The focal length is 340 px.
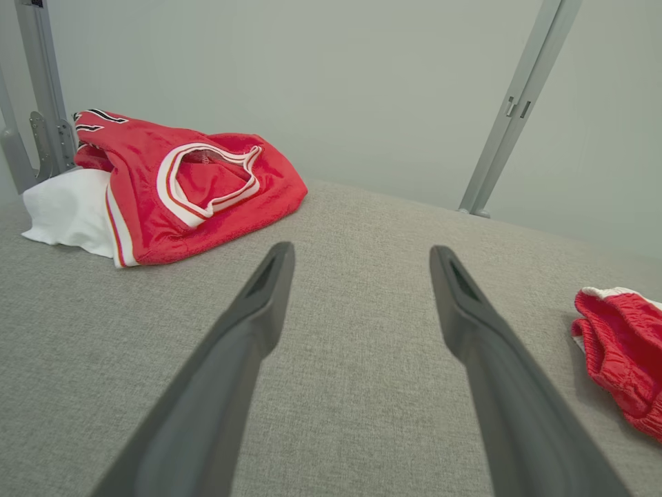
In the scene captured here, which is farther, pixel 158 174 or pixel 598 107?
pixel 598 107

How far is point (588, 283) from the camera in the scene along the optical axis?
0.353m

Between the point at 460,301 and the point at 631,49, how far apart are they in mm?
811

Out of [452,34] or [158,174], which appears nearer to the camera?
[158,174]

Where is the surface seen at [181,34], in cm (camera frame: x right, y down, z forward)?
(-28.9, -41.4, 63.7)

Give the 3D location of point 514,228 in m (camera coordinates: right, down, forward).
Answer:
(0.254, -0.027, 0.451)

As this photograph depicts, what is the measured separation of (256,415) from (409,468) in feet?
0.293

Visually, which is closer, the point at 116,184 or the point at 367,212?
the point at 116,184

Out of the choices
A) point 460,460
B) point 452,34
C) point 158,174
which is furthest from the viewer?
point 452,34

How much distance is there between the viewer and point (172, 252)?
10.57 inches

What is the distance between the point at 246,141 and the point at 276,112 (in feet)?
1.109

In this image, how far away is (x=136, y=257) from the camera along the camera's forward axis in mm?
253

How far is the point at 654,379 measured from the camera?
214mm

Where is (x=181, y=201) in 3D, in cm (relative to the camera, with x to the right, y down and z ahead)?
(-13.0, -4.1, 29.5)

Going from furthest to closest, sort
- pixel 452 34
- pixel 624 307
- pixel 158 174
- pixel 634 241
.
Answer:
1. pixel 634 241
2. pixel 452 34
3. pixel 158 174
4. pixel 624 307

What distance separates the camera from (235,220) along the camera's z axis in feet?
1.021

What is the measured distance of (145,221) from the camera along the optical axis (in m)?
0.275

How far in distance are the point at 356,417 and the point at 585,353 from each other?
0.183 m

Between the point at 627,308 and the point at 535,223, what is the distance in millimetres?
606

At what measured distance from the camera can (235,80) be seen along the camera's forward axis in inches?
26.52

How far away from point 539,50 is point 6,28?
39.06 inches

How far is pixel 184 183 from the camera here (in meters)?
0.334

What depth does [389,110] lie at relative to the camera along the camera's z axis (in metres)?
0.671
